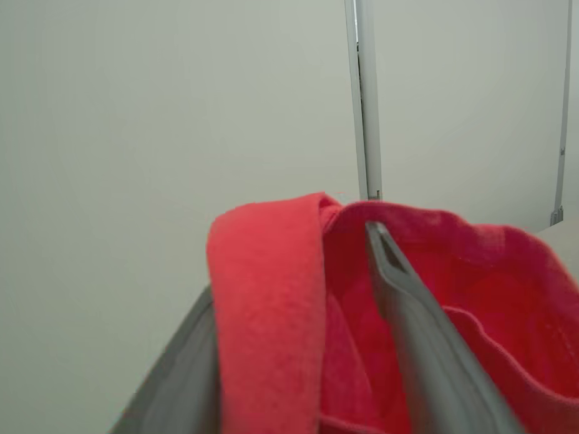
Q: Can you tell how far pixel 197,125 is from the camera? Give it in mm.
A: Around 570 millimetres.
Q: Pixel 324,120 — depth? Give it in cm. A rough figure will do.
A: Maybe 68 centimetres.
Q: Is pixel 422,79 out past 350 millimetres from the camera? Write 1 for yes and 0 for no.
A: 1
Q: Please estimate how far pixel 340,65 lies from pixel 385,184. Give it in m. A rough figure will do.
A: My estimate is 0.32 metres.
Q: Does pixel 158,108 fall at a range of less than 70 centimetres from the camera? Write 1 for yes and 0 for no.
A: 1
